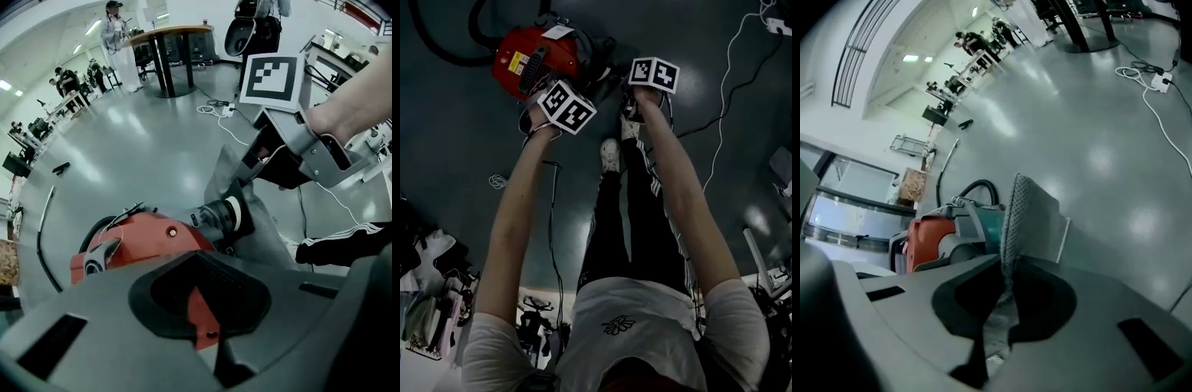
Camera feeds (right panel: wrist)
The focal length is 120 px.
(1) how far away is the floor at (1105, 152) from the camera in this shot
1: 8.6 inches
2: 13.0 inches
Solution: 2: 13.0 inches
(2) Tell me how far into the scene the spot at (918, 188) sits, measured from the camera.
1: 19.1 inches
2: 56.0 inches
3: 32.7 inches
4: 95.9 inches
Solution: 4: 95.9 inches
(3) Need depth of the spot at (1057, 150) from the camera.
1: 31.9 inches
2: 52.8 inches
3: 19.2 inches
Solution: 3: 19.2 inches
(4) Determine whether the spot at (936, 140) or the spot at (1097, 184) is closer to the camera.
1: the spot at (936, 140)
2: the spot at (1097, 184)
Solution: 2: the spot at (1097, 184)
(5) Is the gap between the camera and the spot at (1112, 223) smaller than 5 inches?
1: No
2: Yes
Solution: 1: No
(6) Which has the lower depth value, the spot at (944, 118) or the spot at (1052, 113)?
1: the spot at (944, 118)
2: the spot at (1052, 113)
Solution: 2: the spot at (1052, 113)
